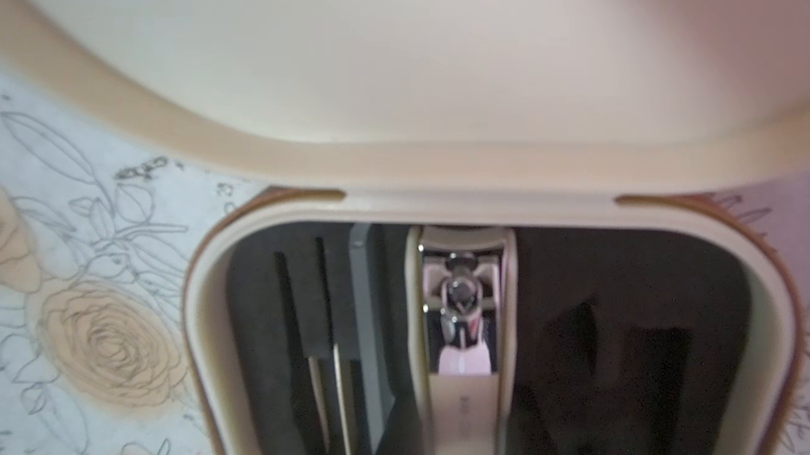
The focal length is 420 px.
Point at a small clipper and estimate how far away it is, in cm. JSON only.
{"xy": [462, 264], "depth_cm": 8.0}
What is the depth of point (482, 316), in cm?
8.1
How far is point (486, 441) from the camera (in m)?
0.092
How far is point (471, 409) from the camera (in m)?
0.089
